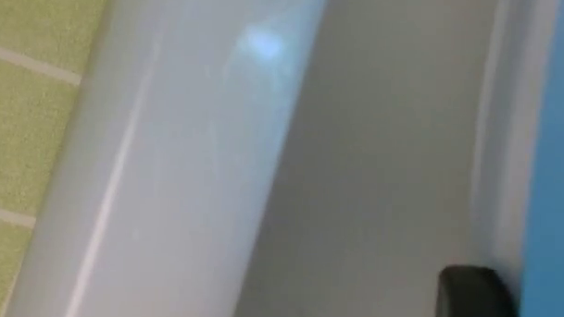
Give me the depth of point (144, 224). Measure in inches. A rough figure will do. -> 3 inches
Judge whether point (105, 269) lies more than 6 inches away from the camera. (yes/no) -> no
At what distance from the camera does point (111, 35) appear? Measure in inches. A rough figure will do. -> 3 inches
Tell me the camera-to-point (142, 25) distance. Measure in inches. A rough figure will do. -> 3 inches
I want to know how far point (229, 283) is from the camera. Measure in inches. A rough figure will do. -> 4 inches
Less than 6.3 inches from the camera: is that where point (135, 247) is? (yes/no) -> yes
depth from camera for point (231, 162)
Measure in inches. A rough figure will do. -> 3 inches
